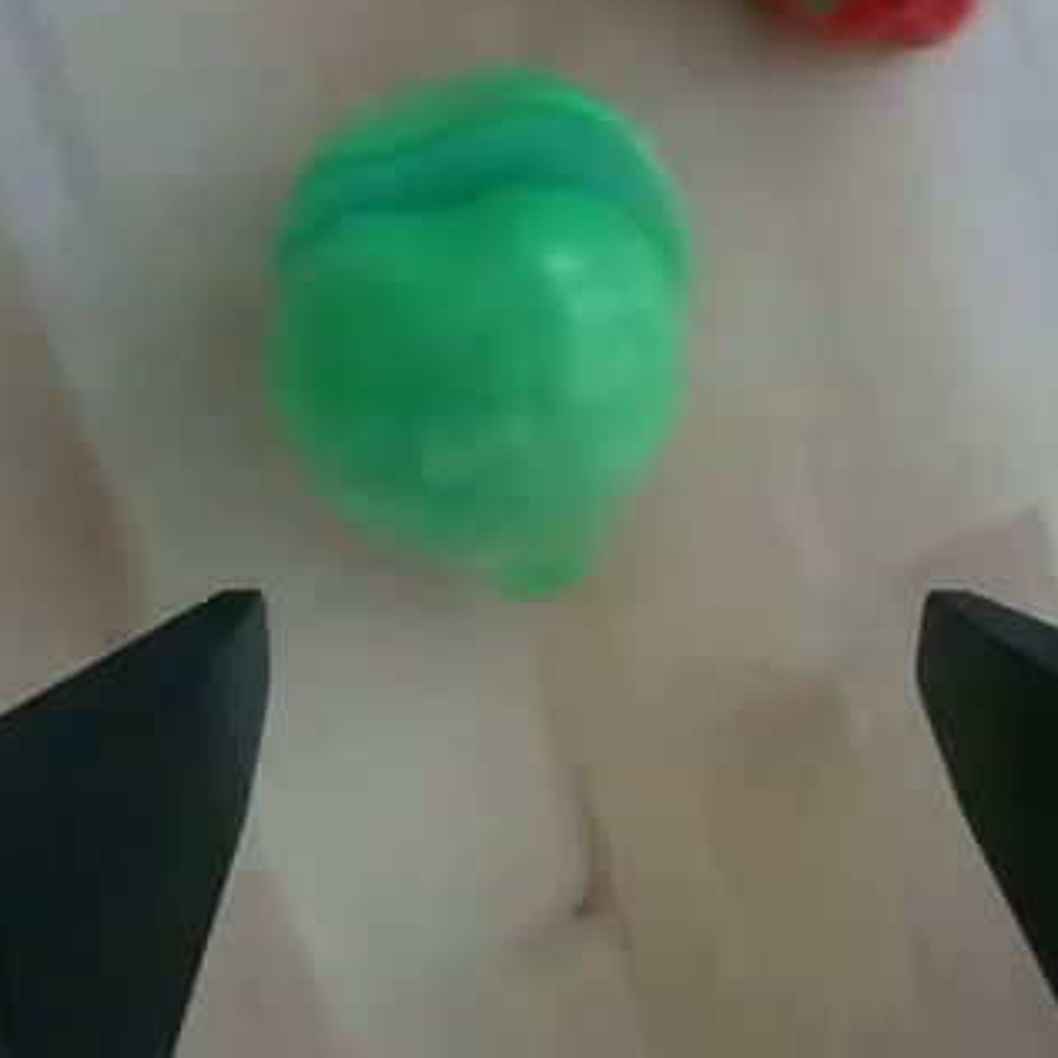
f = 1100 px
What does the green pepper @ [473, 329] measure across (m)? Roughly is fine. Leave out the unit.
0.05

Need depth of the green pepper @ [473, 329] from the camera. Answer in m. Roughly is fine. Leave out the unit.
0.11

